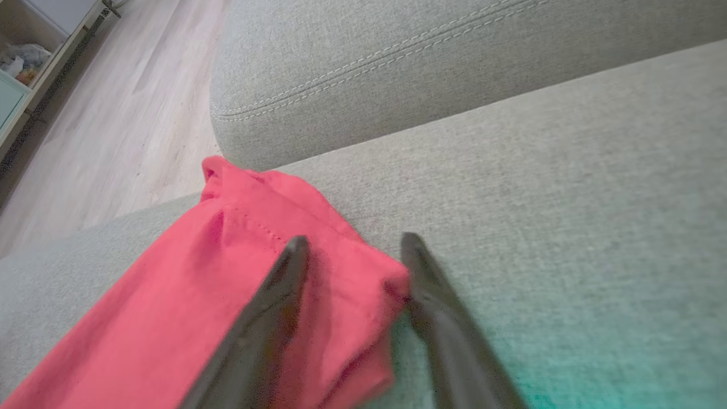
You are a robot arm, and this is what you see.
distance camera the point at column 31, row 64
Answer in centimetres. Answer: 177.5 cm
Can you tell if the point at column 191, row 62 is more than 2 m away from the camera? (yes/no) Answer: No
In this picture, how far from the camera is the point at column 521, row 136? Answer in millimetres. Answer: 117 mm
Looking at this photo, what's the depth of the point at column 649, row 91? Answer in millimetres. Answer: 109 mm
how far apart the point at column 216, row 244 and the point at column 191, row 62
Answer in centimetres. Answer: 141.7 cm
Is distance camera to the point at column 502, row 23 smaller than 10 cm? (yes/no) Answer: No
